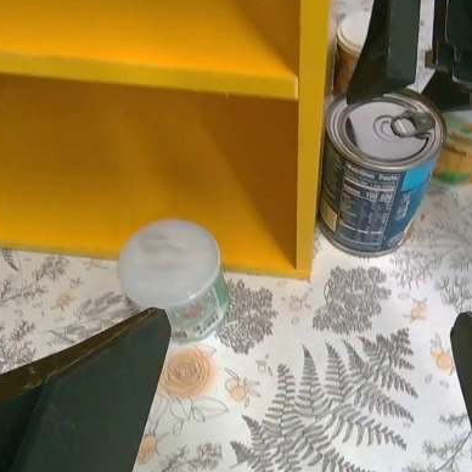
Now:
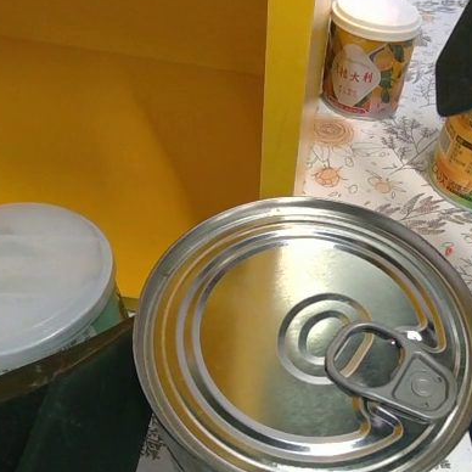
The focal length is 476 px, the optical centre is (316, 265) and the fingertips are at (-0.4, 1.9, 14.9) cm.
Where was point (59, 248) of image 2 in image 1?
[191, 245]
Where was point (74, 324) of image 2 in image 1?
[204, 289]
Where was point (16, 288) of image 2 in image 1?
[173, 270]
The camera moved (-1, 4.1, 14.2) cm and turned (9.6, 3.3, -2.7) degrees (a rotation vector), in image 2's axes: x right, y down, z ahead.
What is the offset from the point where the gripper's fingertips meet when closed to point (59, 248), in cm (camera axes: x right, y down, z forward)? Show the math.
In image 1: (191, 245)
Lens distortion: small
Without the rotation = (191, 245) rotated by (-9.6, -3.3, 2.7) degrees = (160, 319)
Shift in x = 160 - 59 = 101 px
Pixels from centre = 160 - 316 = -156 px
Depth = (focal length · move right - pixels from centre · move ahead) / shift = (476 · (-1) - (-156) · 14.2) / 101 = (-476 - (-2215.2)) / 101 = 1739.2 / 101 = 17.2 cm
Right of the camera = (x - centre x) · depth / focal length = (59 - 316) · 17.2 / 476 = -9.3 cm
Down from the camera = (y - centre y) · depth / focal length = (248 - 265) · 17.2 / 476 = -0.6 cm
Offset = (right, down, depth) - fingertips = (-9.3, -0.6, 17.2) - (-0.4, 1.9, 14.9) = (-8.9, -2.5, 2.3) cm
Between the fingers? no
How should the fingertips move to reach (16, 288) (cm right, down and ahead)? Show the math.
In image 1: (173, 270)
Lens distortion: small
Without the rotation = (173, 270) rotated by (-9.6, -3.3, 2.7) degrees = (138, 344)
Shift in x = 138 - 16 = 122 px
Pixels from centre = 138 - 316 = -178 px
Depth = (focal length · move right - pixels from centre · move ahead) / shift = (476 · (-1) - (-178) · 14.2) / 122 = (-476 - (-2527.6)) / 122 = 2051.6 / 122 = 16.8 cm
Right of the camera = (x - centre x) · depth / focal length = (16 - 316) · 16.8 / 476 = -10.6 cm
Down from the camera = (y - centre y) · depth / focal length = (288 - 265) · 16.8 / 476 = 0.8 cm
Offset = (right, down, depth) - fingertips = (-10.6, 0.8, 16.8) - (-0.4, 1.9, 14.9) = (-10.2, -1.1, 1.9) cm
Between the fingers? no
